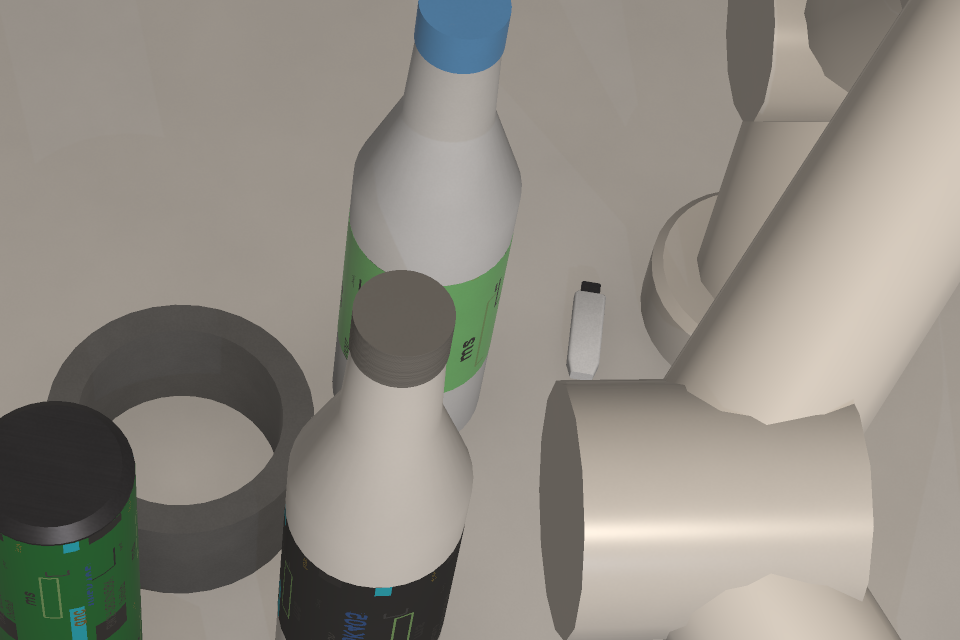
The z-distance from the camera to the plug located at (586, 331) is 90.6 centimetres.
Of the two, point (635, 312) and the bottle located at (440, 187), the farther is point (635, 312).
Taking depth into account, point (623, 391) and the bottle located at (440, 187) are 21.2 centimetres apart.
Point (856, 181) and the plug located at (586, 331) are 35.8 centimetres apart.
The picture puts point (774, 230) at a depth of 56.3 centimetres.
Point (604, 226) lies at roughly 94.6 centimetres from the camera.
